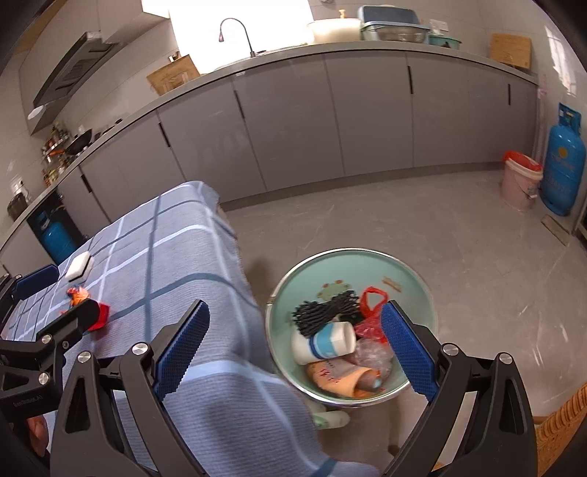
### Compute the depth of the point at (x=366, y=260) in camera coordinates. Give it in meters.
around 0.329 m

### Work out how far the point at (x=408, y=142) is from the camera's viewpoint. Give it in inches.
around 39.4 in

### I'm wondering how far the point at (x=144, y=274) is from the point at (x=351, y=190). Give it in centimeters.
around 111.0 cm

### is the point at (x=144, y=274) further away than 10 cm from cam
yes

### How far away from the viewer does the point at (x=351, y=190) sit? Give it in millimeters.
around 1178 mm

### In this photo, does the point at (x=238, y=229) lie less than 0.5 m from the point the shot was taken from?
no

